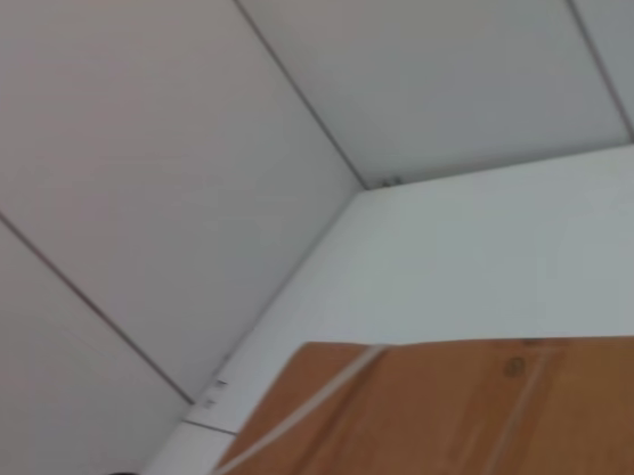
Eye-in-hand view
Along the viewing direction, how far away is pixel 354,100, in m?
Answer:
0.841 m
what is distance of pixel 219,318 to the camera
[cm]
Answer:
80.0 cm
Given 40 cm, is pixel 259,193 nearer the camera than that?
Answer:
no
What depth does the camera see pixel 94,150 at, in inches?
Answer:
29.0 in
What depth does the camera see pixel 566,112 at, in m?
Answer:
0.671 m
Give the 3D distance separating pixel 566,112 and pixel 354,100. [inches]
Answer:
10.4 in
